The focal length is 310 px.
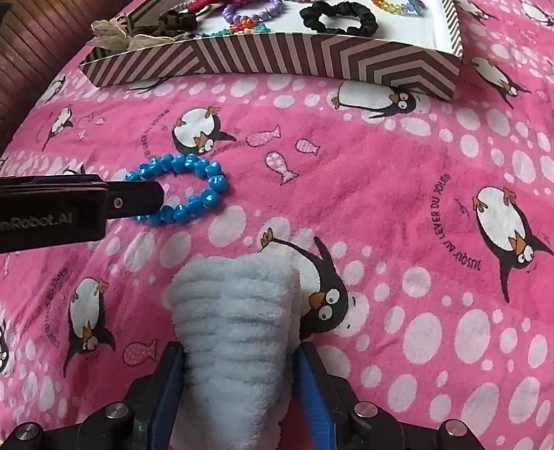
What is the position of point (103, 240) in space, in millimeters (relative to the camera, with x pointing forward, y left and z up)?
(174, 108, -7)

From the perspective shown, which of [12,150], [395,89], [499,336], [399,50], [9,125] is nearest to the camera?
[499,336]

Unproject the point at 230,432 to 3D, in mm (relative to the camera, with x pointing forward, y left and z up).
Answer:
(87, 14, -69)

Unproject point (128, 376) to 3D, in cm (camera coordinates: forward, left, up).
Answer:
(13.0, 7.4, -7.5)

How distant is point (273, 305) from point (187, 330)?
0.03m

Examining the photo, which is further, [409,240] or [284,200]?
[284,200]

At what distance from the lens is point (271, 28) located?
0.24 meters

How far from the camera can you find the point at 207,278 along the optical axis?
11.2cm

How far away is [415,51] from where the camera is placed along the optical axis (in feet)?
0.49

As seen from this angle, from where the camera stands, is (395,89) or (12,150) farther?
(12,150)

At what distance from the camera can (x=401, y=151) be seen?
6.31 inches

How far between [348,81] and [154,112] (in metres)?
0.15

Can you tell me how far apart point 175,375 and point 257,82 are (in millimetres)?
195

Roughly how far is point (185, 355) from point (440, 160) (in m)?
0.16

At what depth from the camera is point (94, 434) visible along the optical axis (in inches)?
2.09

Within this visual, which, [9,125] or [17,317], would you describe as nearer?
[17,317]

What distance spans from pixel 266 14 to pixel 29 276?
30.4 centimetres

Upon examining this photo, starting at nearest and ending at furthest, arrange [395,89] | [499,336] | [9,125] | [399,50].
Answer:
1. [499,336]
2. [399,50]
3. [395,89]
4. [9,125]

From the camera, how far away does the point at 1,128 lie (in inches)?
14.17

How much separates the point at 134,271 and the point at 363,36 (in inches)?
9.07

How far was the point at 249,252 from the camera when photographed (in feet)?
0.49

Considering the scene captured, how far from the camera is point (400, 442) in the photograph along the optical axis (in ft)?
0.20

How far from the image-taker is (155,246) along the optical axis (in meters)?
0.16
